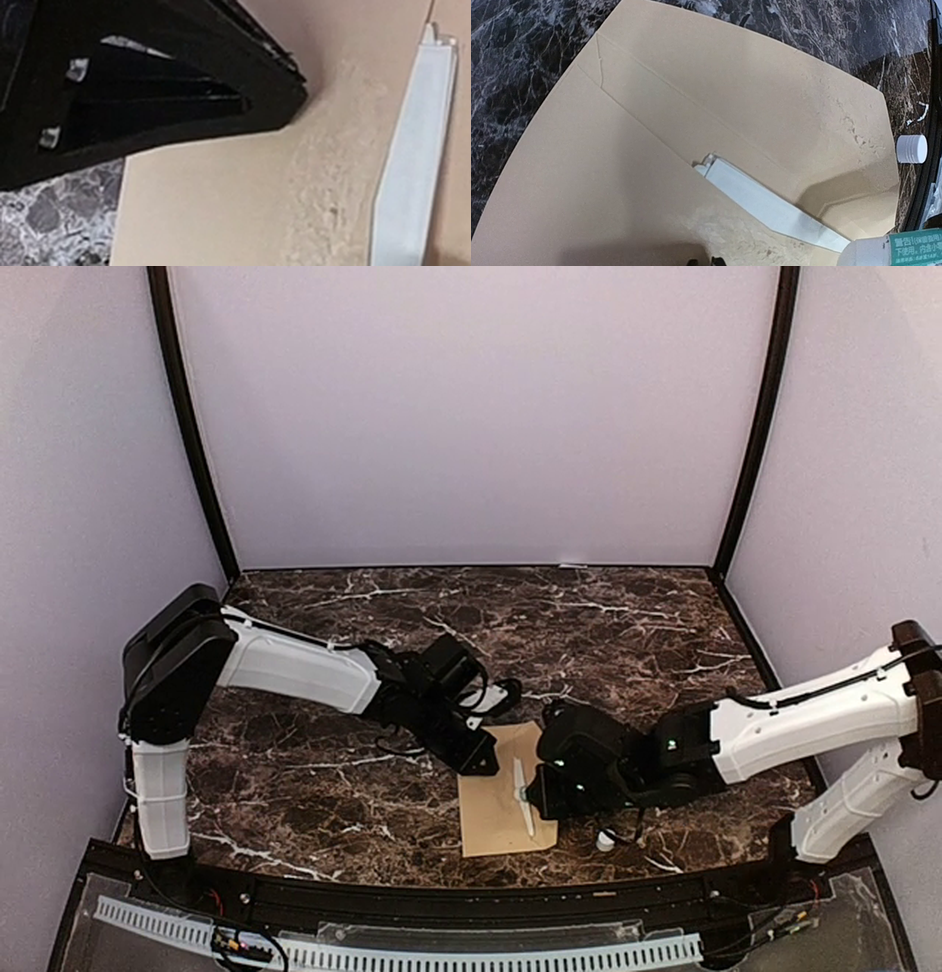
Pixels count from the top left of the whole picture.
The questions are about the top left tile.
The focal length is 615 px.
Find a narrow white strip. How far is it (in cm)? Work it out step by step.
Pixel: (408, 195)
Opposite edges: (372, 224), (429, 234)
Apparent size = sqrt((429 - 372)**2 + (234 - 224)**2) = 58 px
Real size ~ 1.5 cm
Depth = focal length * real size / apparent size = 615 * 1.5 / 58 = 15.9 cm
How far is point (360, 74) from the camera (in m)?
0.160
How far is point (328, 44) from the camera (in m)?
0.165
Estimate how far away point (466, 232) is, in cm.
14.7
